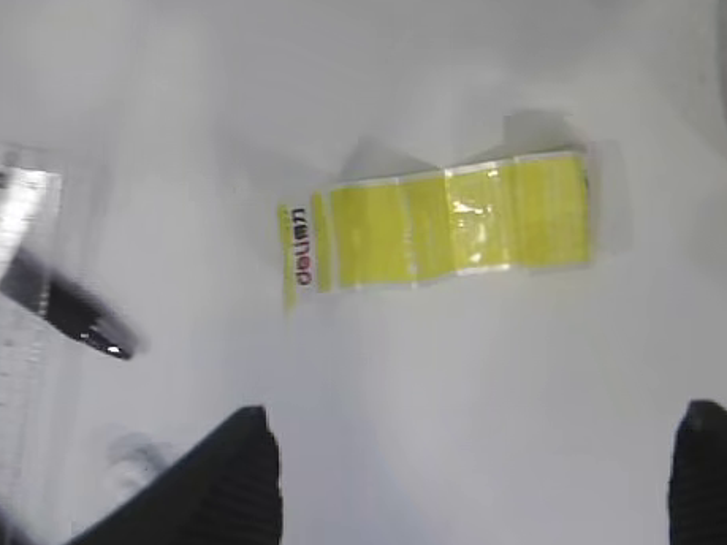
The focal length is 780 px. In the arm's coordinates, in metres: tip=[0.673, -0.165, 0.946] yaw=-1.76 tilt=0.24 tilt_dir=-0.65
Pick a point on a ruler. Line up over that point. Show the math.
Ruler: pixel (13, 197)
Spot straight below the gripper: (417, 250)
Gap right in the picture ≈ -0.130 m
Gap up in the picture ≈ 0.018 m
Picture right, in the arm's axes = (cos(yaw), sin(yaw)) = (cos(-1.76), sin(-1.76)) = (-0.188, -0.982)
Picture up, in the arm's axes = (-sin(yaw), cos(yaw)) = (0.982, -0.188)
Move = gap right × picture right + gap up × picture up = -0.130 × (-0.188, -0.982) + 0.018 × (0.982, -0.188) = (0.042, 0.124) m
Goal = tip + move = (0.673, -0.165) + (0.042, 0.124) = (0.715, -0.041) m
Distance to move = √(0.042² + 0.124²) = 0.131 m
Lined up before the move (within 0.02 m)? 0.131 ≥ 0.02, so no
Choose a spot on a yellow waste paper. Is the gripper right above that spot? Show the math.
Yellow waste paper: pixel (510, 213)
Spot straight below the gripper: (417, 250)
Gap right in the picture ≈ 0.031 m
Gap up in the picture ≈ 0.012 m
Picture right, in the arm's axes = (cos(yaw), sin(yaw)) = (cos(-1.76), sin(-1.76)) = (-0.188, -0.982)
Picture up, in the arm's axes = (-sin(yaw), cos(yaw)) = (0.982, -0.188)
Move = gap right × picture right + gap up × picture up = 0.031 × (-0.188, -0.982) + 0.012 × (0.982, -0.188) = (0.006, -0.033) m
Goal = tip + move = (0.673, -0.165) + (0.006, -0.033) = (0.679, -0.198) m
Distance to move = √(0.006² + (-0.033)²) = 0.034 m
Lined up (within 0.02 m)? 0.034 ≥ 0.02, so no
